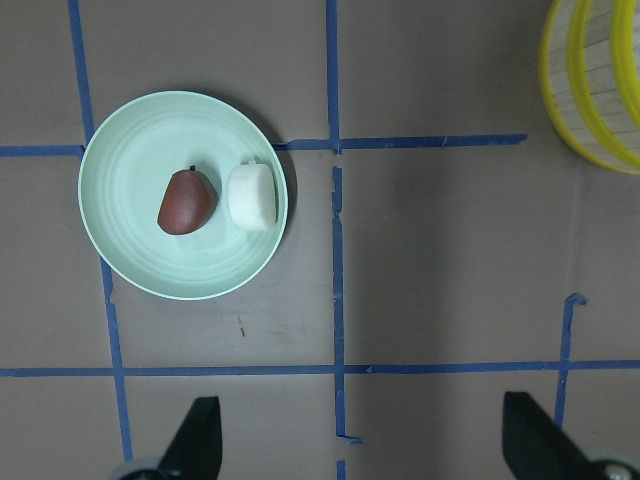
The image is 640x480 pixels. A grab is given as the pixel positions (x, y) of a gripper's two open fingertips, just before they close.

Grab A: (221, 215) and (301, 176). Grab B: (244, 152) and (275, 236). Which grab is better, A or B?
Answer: A

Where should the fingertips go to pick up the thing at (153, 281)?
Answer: [[223, 207], [293, 169]]

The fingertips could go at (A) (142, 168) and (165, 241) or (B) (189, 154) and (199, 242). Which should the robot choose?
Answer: B

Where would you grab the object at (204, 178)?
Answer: [[162, 190], [224, 213]]

